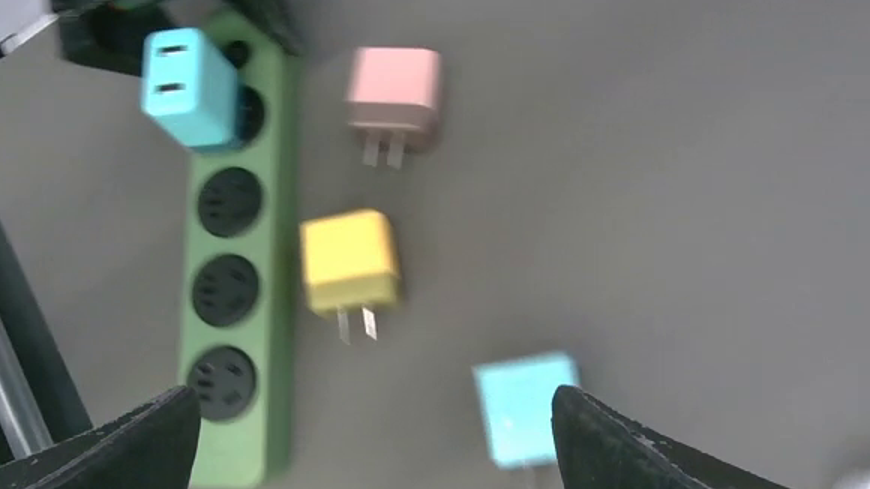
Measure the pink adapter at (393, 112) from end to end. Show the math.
Actual span ~ 5.7 cm
Opposite edges: (393, 48), (393, 165)
Span in pixels = 165 - 48 = 117 px
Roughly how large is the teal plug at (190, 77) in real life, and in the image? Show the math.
Actual span ~ 5.2 cm
Opposite edges: (188, 147), (192, 29)
Span in pixels = sqrt((192 - 188)**2 + (147 - 29)**2) = 118 px
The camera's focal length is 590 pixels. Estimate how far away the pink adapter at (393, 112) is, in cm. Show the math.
Distance = focal length * actual span / span in pixels = 590 * 5.7 / 117 = 28.7 cm
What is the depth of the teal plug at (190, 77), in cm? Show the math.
Distance = focal length * actual span / span in pixels = 590 * 5.2 / 118 = 26.0 cm
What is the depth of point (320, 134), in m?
0.320
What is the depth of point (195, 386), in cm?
28.0
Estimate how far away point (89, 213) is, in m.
0.340
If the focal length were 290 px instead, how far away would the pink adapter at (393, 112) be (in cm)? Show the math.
Distance = focal length * actual span / span in pixels = 290 * 5.7 / 117 = 14.1 cm
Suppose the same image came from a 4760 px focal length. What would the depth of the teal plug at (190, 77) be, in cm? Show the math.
Distance = focal length * actual span / span in pixels = 4760 * 5.2 / 118 = 209.8 cm
